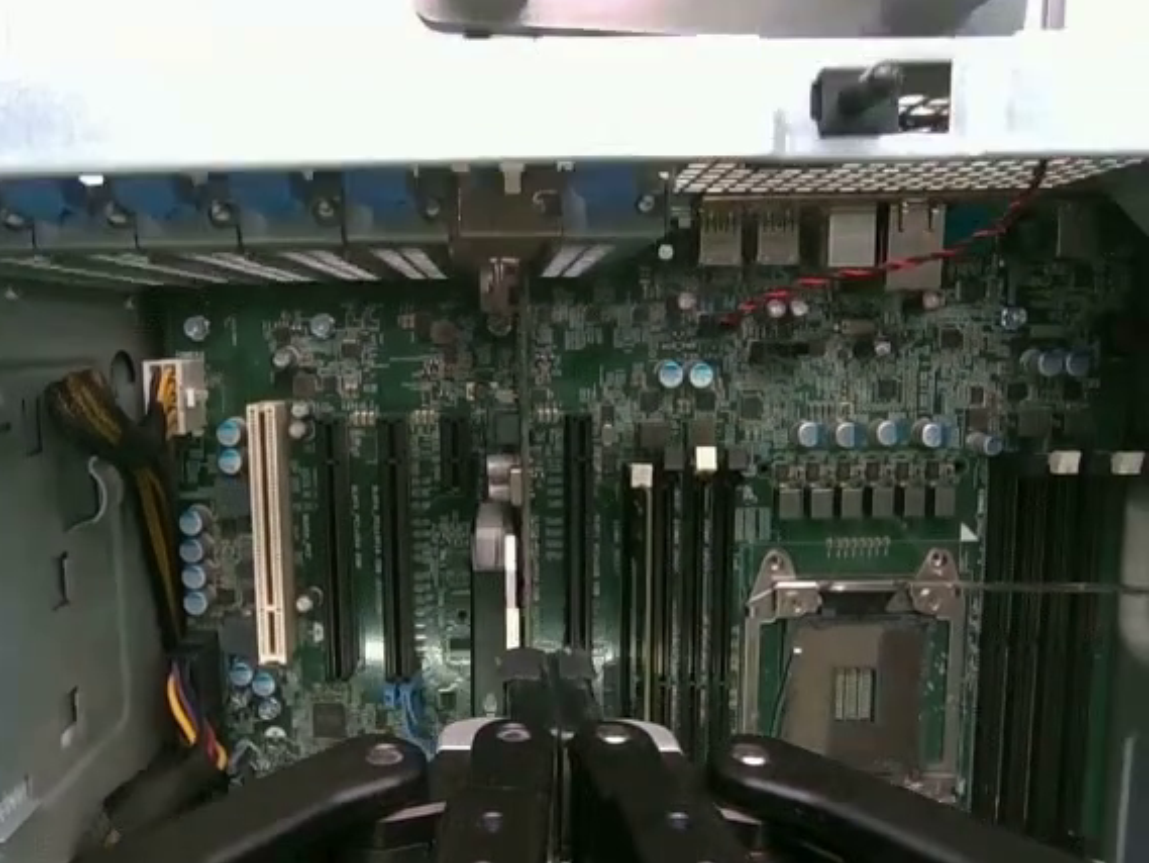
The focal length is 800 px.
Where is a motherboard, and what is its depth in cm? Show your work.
Pixel: (814, 514)
Endpoints: (180, 529), (1114, 524)
Apparent size = √((1114 - 180)² + (529 - 524)²) = 934 px
True size ≈ 31.4 cm
Distance from the camera = focal length · true size / apparent size = 800 · 31.4 / 934 = 26.9 cm
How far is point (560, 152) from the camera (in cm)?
11.1
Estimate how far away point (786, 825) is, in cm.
9.3
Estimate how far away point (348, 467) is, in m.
0.266
